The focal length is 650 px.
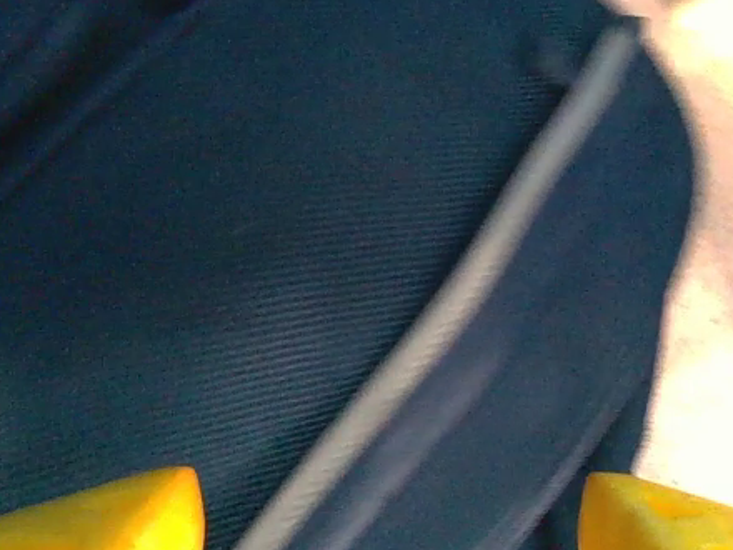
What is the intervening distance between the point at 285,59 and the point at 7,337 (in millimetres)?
101

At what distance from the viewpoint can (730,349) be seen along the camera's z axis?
1.396 ft

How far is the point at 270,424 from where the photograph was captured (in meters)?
0.166

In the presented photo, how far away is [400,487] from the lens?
0.177 meters

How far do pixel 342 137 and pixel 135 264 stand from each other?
2.61 inches

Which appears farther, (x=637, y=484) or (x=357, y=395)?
(x=357, y=395)

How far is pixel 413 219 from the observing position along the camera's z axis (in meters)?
0.184

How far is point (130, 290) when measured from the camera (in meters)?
0.158

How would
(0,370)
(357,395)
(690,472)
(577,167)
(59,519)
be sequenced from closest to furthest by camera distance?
1. (59,519)
2. (0,370)
3. (357,395)
4. (577,167)
5. (690,472)

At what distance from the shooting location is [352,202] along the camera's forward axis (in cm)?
18.1

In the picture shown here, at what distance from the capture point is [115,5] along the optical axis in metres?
0.163

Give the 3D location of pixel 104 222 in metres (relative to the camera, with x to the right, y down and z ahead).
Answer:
(-0.063, -0.013, 0.157)

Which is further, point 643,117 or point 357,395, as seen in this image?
point 643,117

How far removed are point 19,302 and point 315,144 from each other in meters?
0.085

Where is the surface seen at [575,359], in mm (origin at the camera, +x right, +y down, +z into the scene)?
(64, 26, 198)

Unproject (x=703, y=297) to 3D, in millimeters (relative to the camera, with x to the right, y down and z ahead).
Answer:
(222, 15, 420)

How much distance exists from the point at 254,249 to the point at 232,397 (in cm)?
3.8

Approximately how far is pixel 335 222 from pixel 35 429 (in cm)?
8.8

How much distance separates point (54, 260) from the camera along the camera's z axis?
0.498 ft

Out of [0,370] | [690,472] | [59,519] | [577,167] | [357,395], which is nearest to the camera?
[59,519]

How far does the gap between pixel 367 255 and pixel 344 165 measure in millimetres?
27

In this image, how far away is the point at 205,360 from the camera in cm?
16.3

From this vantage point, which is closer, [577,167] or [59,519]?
[59,519]
